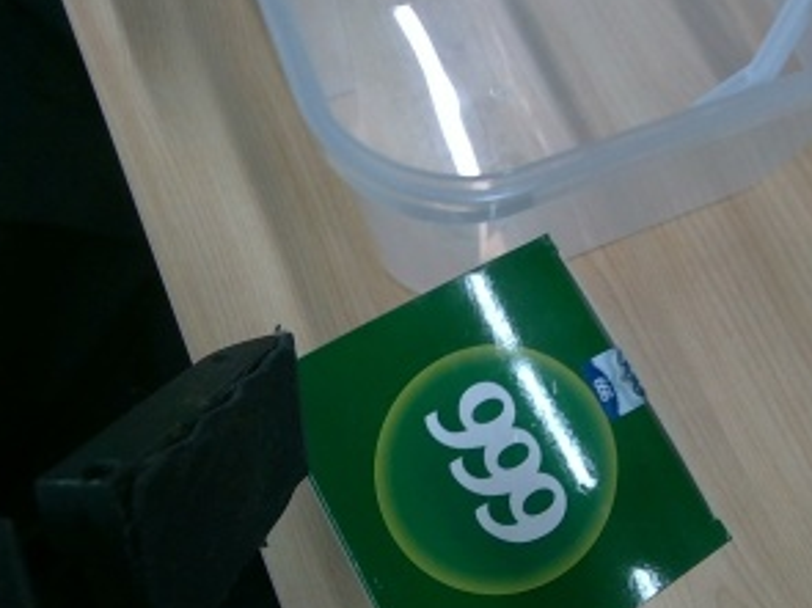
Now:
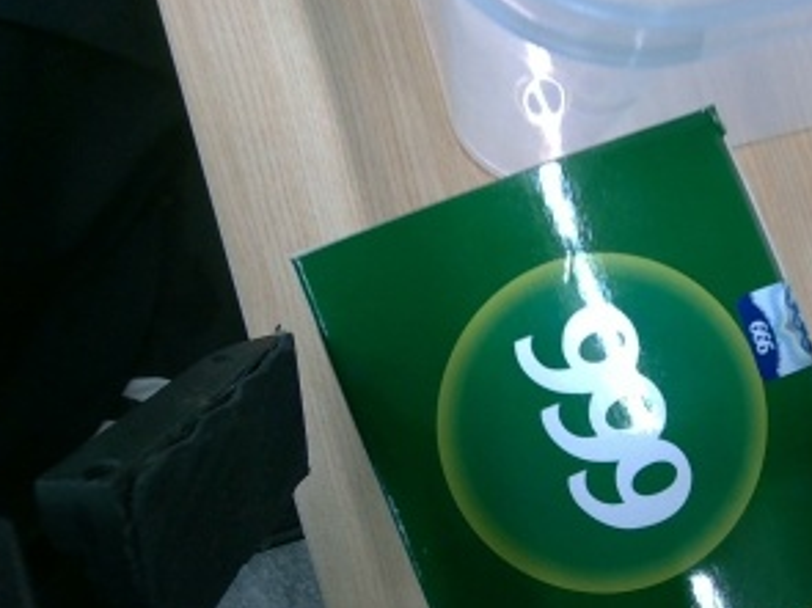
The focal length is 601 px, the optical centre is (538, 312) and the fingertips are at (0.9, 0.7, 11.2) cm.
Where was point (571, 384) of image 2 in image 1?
[469, 441]
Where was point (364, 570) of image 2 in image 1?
out of view
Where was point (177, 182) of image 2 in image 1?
[149, 326]
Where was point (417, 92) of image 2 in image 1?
[346, 235]
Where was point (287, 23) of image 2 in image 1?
[237, 195]
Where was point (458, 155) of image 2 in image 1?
[384, 280]
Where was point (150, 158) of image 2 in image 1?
[126, 309]
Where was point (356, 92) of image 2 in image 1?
[297, 242]
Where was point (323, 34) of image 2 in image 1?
[267, 201]
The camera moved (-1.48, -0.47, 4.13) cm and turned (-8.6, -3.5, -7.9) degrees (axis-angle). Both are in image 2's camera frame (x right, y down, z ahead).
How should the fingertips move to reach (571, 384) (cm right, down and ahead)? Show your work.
Match in image 1: (469, 441)
Lens distortion: small
Without the rotation = (469, 441) rotated by (8.6, 3.5, 7.9) degrees = (496, 341)
Shift in x = 496 - 571 = -75 px
Pixels from centre = 496 - 538 = -42 px
Depth = (focal length * move right - pixels from centre * move ahead) / shift = (601 * (-1.48) - (-42) * 4.13) / (-75) = (-889.48 - (-173.46)) / (-75) = -716.02 / (-75) = 9.5 cm
Right of the camera = (x - centre x) * depth / focal length = (571 - 538) * 9.5 / 601 = 0.5 cm
Down from the camera = (y - centre y) * depth / focal length = (384 - 312) * 9.5 / 601 = 1.1 cm
From the fingertips = (right, down, depth) - fingertips = (0.5, 1.1, 9.5) - (0.9, 0.7, 11.2) = (-0.4, 0.4, -1.7) cm
Between the fingers? yes
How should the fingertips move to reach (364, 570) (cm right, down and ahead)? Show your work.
Match in image 1: out of view, so can't triangulate
Depth ~ 16.6 cm
Right of the camera = (x - centre x) * depth / focal length = (364 - 538) * 16.6 / 601 = -4.8 cm
Down from the camera = (y - centre y) * depth / focal length = (570 - 312) * 16.6 / 601 = 7.1 cm
From the fingertips = (right, down, depth) - fingertips = (-4.8, 7.1, 16.6) - (0.9, 0.7, 11.2) = (-5.7, 6.4, 5.4) cm
Between the fingers? no
